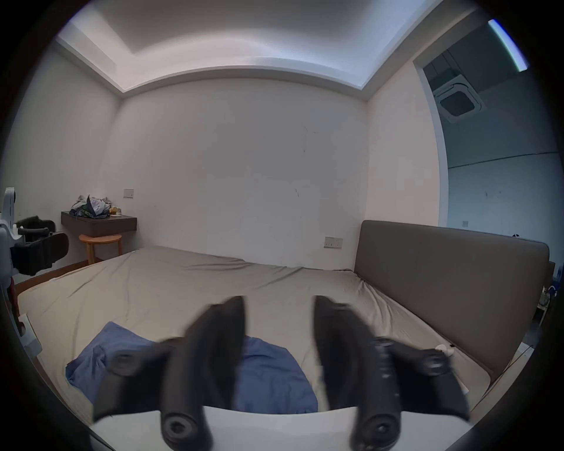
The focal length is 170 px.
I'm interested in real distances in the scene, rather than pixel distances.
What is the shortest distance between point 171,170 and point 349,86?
198.8 centimetres

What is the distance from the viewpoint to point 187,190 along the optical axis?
1.35m

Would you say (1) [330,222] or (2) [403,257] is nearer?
(2) [403,257]

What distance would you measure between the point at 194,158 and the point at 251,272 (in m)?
1.15

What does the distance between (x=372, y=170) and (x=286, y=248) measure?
1.10 m

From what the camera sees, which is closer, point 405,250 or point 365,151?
point 405,250

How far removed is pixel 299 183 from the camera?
142.2cm

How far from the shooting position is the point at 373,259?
3.861 feet

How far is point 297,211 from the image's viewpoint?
1.44m

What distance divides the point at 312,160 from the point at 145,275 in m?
1.55

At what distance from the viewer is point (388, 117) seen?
3.540 feet

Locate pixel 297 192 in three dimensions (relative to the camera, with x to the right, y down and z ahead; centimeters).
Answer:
(13.2, -29.6, 142.6)

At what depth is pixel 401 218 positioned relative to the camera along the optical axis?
0.98 meters

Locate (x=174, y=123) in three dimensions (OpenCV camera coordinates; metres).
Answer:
(-1.115, -1.062, 1.273)

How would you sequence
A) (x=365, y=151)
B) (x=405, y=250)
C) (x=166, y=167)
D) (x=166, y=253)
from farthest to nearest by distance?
(x=365, y=151) > (x=166, y=167) > (x=166, y=253) > (x=405, y=250)

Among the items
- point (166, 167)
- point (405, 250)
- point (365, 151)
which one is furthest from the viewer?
point (365, 151)

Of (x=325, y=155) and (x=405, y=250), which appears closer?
(x=405, y=250)

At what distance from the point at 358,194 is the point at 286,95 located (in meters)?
1.22

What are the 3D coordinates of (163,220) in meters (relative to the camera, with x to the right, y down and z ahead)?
(-1.144, -0.056, 1.351)

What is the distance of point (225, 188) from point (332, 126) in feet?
3.88

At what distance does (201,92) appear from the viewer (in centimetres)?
126.3

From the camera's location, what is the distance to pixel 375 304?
834 millimetres

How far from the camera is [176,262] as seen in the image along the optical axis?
1.08 m
